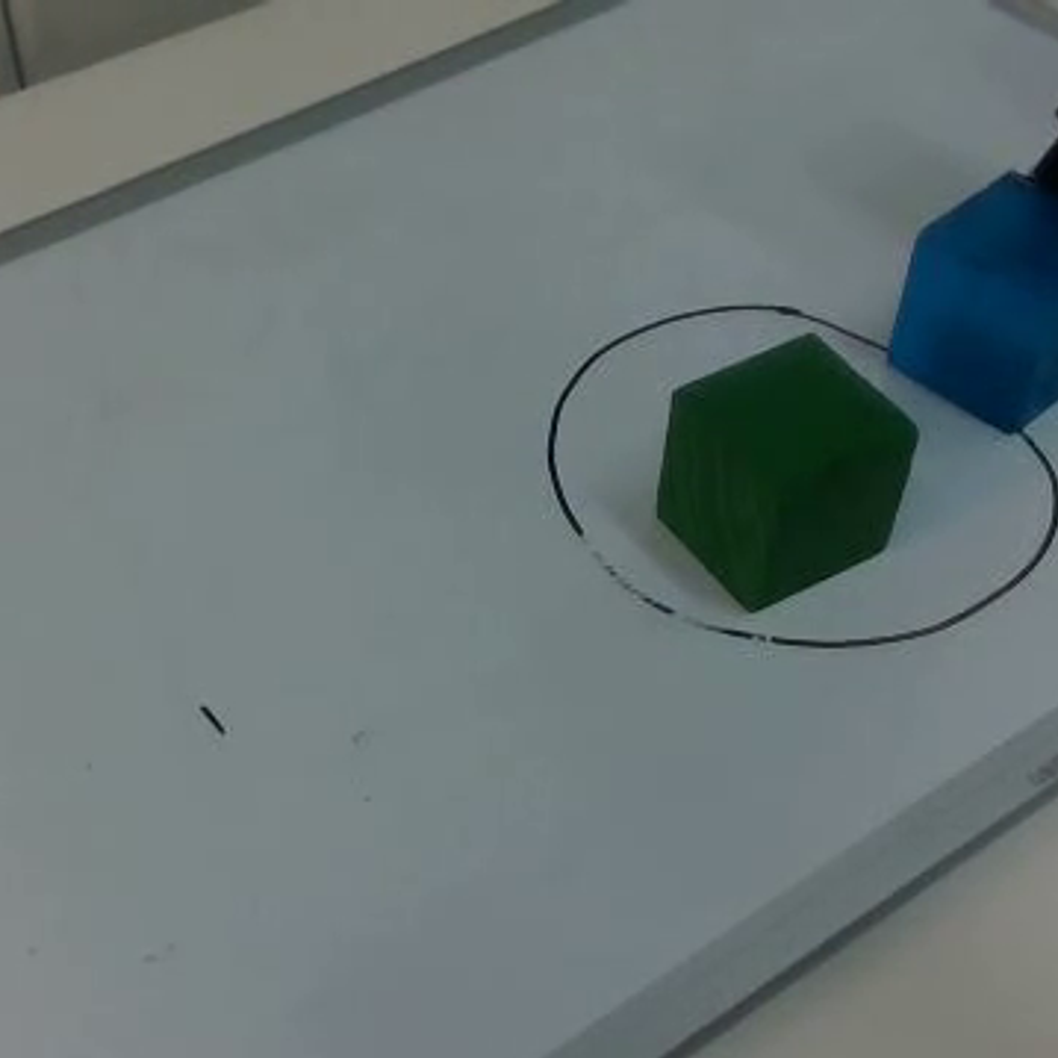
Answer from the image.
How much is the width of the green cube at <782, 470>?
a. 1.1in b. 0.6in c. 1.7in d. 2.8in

d. 2.8in

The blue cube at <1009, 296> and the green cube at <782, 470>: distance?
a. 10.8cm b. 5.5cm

a. 10.8cm

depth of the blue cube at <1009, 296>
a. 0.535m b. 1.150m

a. 0.535m

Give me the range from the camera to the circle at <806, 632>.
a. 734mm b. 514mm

b. 514mm

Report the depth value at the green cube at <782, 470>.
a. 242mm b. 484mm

b. 484mm

